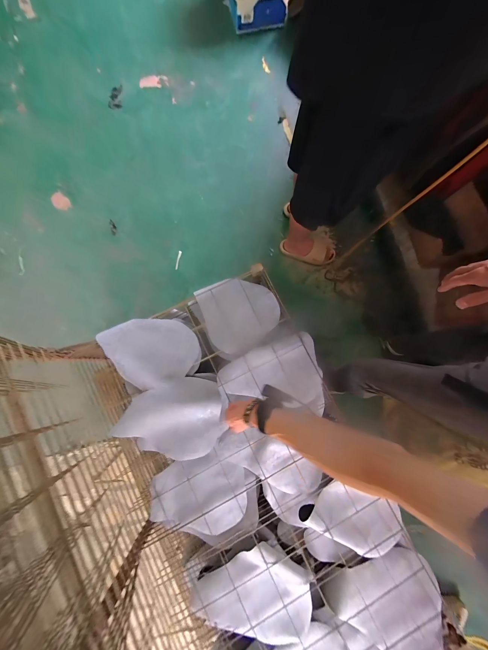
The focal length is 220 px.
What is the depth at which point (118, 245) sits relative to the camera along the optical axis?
1.275 meters

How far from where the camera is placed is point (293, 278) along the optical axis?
1.253m

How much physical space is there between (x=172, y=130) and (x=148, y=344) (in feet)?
5.240

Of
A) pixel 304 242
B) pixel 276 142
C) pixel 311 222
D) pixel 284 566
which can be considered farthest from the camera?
pixel 276 142

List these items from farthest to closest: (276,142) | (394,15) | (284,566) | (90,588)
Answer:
(276,142)
(284,566)
(90,588)
(394,15)

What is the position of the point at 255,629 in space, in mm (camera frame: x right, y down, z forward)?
(33, 840, 616)

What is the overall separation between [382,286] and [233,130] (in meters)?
1.262

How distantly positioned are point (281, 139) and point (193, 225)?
839mm

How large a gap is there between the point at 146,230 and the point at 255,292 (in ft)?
3.092

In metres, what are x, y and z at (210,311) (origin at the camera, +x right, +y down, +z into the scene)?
(-0.109, -0.045, 0.729)

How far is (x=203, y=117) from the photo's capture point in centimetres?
152.8

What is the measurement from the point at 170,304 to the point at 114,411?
2.438ft

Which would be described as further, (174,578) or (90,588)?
(174,578)

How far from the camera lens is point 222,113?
51.81 inches

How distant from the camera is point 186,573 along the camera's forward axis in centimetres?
71.0

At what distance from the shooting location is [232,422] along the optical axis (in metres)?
0.521

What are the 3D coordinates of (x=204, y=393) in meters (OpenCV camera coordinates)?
(-0.123, 0.215, 0.701)

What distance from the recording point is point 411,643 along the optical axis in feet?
1.999

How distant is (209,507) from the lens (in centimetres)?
64.7

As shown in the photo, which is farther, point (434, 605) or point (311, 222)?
point (311, 222)

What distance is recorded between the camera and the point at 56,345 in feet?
3.925

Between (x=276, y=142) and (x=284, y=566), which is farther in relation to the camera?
(x=276, y=142)

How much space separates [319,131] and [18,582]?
120.3 cm
